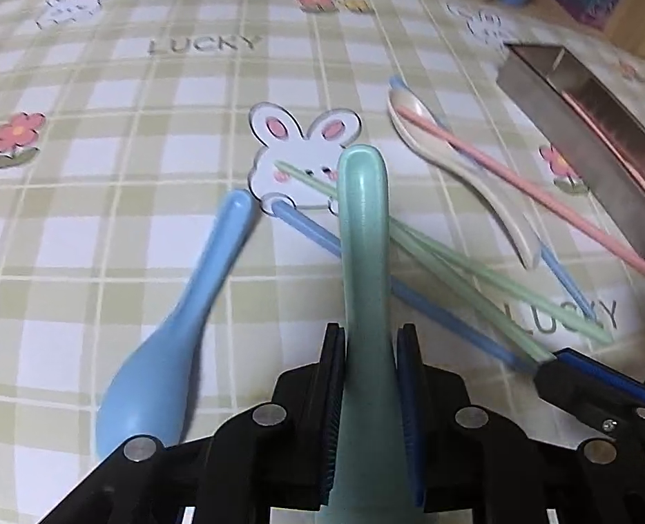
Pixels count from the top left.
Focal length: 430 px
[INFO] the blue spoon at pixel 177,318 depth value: 18 cm.
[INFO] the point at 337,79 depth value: 30 cm.
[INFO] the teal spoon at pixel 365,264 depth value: 13 cm.
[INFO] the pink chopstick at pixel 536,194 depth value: 26 cm.
